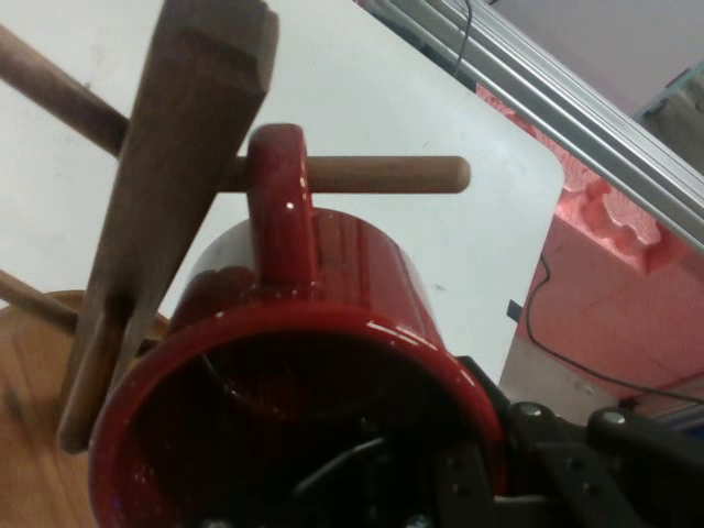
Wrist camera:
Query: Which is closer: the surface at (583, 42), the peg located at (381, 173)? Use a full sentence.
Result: Between the surface at (583, 42) and the peg located at (381, 173), the one closer to the camera is the peg located at (381, 173).
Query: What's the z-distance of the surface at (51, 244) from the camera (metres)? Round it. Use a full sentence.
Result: In camera coordinates, the surface at (51, 244) has a depth of 0.42 m.
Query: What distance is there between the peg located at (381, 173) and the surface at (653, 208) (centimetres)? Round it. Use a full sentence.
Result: Taking depth into account, the peg located at (381, 173) and the surface at (653, 208) are 86 cm apart.
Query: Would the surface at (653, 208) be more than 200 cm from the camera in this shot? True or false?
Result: False
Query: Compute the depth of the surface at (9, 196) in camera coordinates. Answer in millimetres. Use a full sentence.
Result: Relative to the camera, the surface at (9, 196) sits at a depth of 423 mm.
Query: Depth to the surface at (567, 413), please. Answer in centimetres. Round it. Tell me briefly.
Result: The depth of the surface at (567, 413) is 127 cm.
